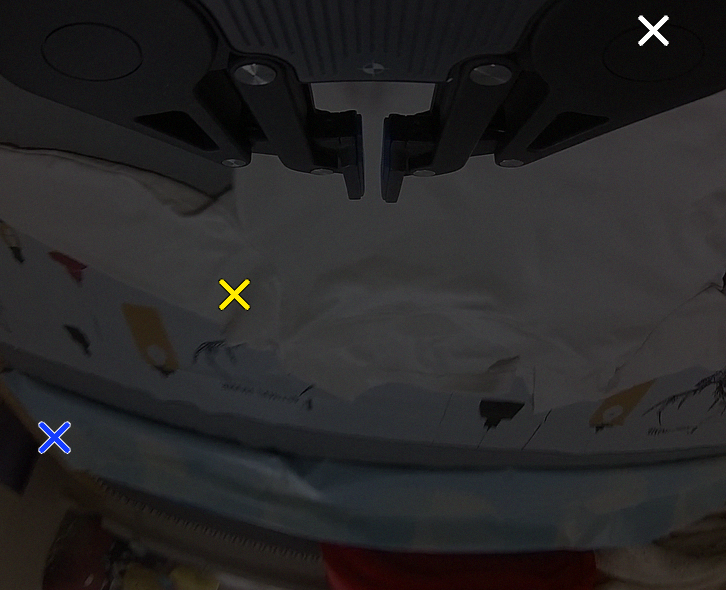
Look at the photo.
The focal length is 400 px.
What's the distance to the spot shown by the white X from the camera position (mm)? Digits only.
37

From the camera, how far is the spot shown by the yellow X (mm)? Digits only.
393

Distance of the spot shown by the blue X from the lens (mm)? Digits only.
725

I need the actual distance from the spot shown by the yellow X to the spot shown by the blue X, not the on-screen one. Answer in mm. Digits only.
795

